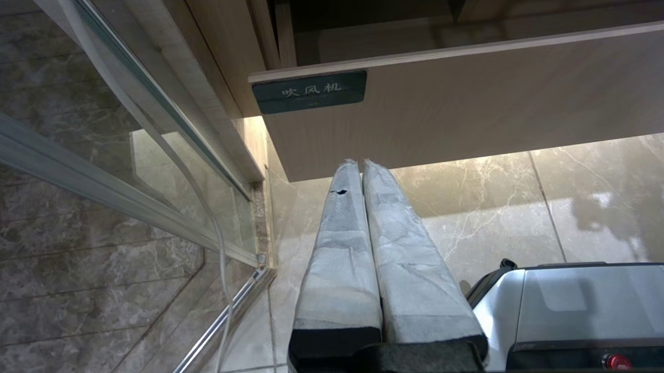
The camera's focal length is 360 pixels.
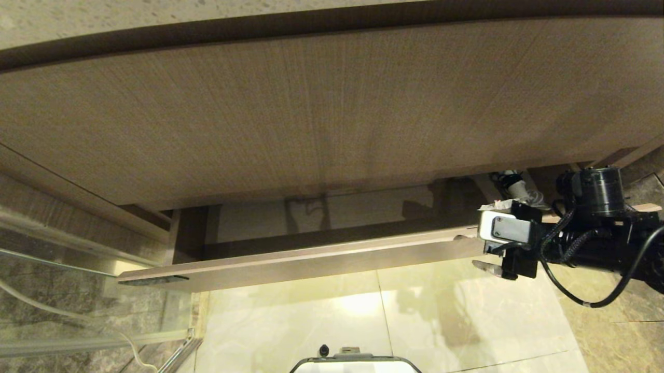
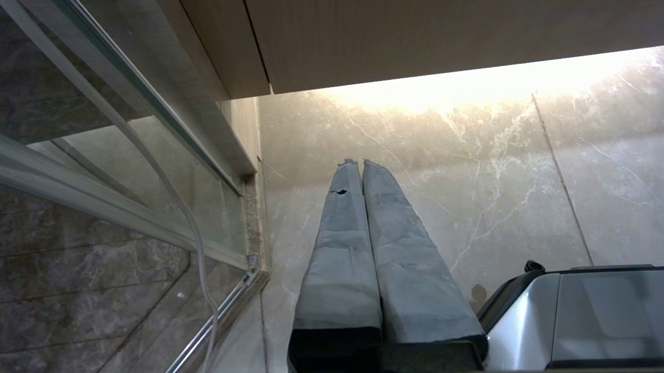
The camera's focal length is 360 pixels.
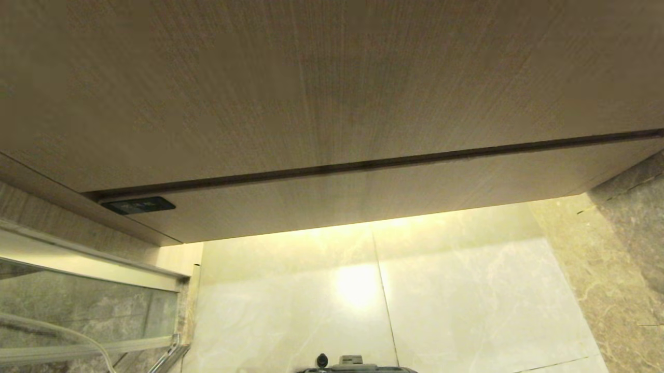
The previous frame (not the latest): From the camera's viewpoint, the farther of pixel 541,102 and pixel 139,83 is pixel 541,102.
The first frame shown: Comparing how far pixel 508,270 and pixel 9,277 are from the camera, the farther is pixel 9,277.
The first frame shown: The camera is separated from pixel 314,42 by 45.0 centimeters.
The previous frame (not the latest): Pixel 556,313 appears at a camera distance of 35.5 centimeters.
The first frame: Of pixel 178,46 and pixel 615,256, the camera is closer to pixel 178,46.
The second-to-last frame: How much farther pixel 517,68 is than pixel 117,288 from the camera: 17.5 centimeters.
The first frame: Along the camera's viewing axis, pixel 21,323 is 58.2 centimeters out.
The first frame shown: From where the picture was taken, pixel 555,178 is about 71.0 centimeters away.
